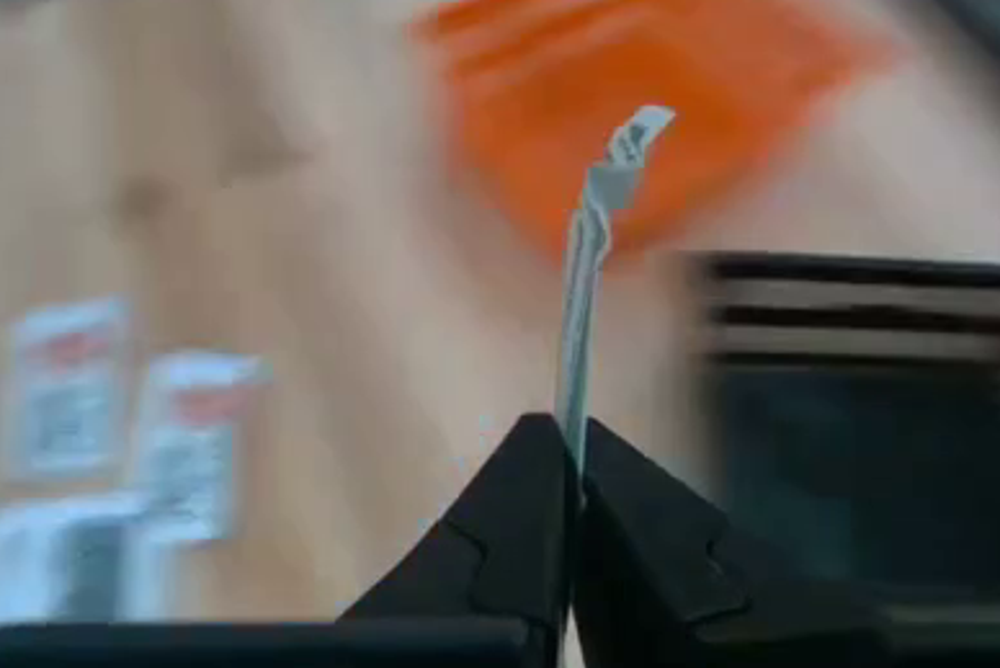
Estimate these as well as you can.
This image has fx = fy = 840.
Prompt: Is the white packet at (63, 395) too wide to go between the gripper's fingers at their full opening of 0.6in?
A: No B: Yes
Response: B

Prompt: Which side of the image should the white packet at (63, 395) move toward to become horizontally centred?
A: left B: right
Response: B

